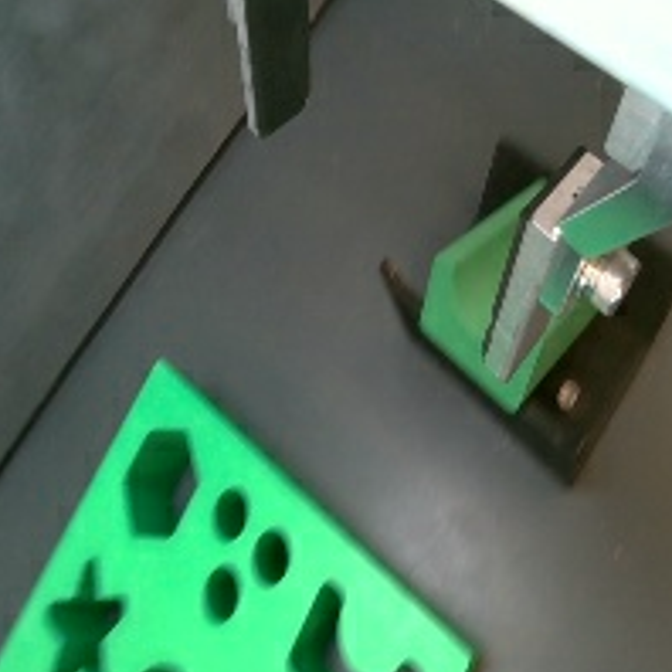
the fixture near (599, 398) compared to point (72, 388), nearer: the fixture near (599, 398)
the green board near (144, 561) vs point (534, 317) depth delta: 192 mm
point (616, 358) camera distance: 296 mm
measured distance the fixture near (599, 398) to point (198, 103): 338 mm
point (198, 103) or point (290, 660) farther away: point (198, 103)
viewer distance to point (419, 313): 285 mm
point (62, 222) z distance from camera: 415 mm
